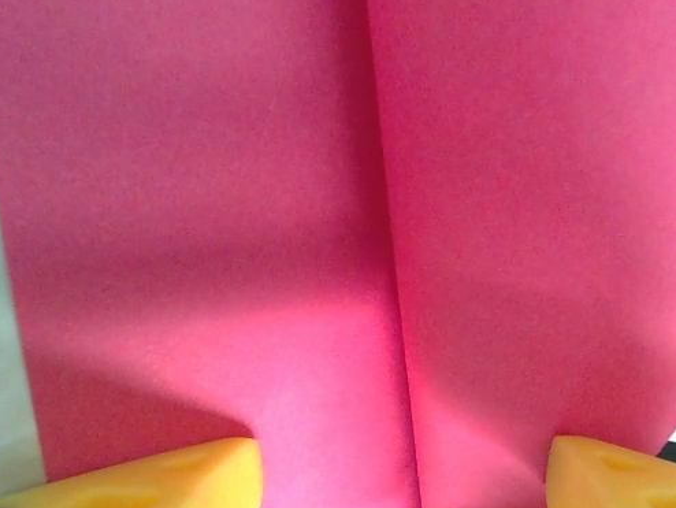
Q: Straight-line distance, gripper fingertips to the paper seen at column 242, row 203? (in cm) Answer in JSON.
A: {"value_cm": 5}
